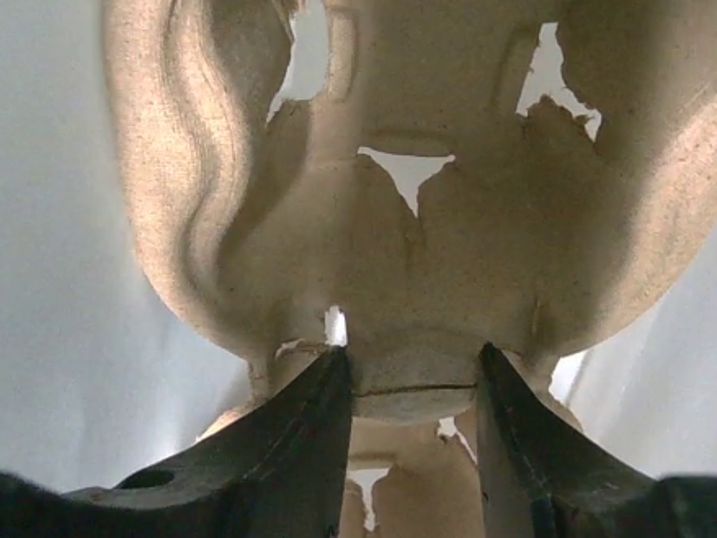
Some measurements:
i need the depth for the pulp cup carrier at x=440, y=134 14.1 cm.
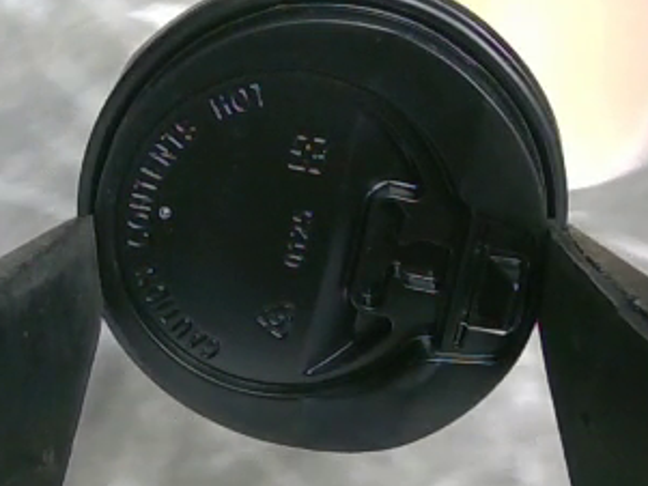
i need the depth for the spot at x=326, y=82 14.0 cm.
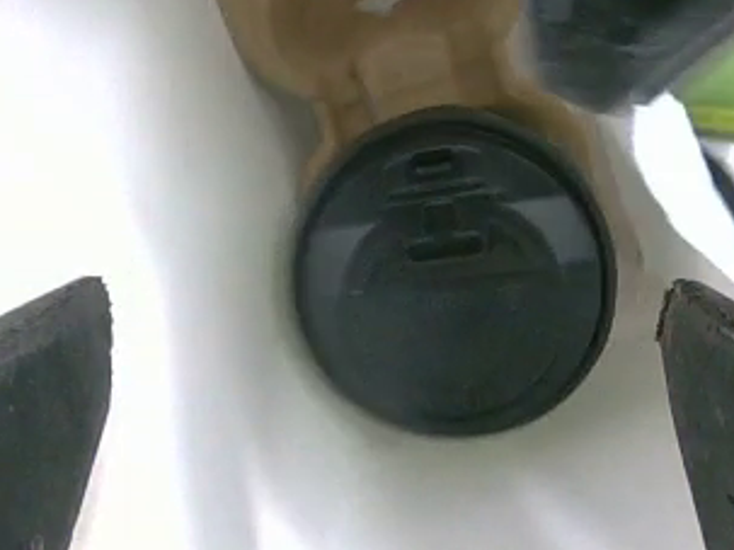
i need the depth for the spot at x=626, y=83 10.2 cm.
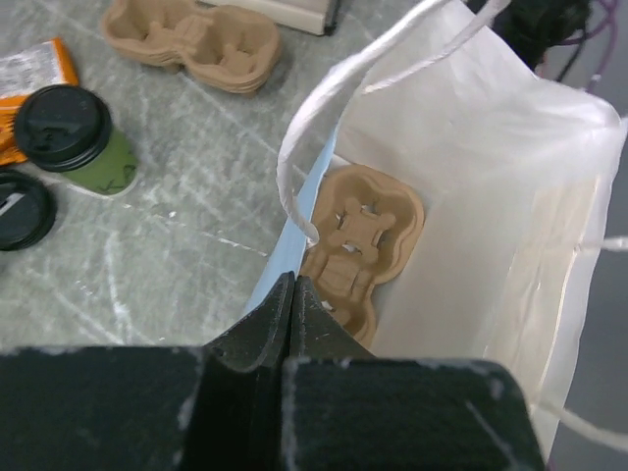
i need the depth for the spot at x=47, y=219 43.2 cm.
